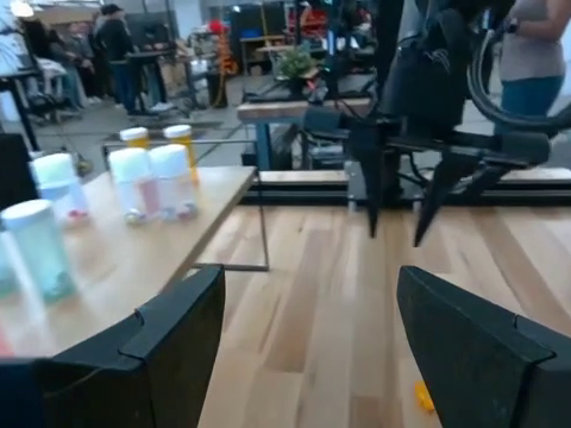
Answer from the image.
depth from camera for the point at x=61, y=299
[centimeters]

25.3 cm.

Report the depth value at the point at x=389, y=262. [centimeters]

51.9 cm.

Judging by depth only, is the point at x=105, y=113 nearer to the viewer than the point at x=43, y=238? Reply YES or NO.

NO.

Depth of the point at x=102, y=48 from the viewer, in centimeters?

439.8 cm.

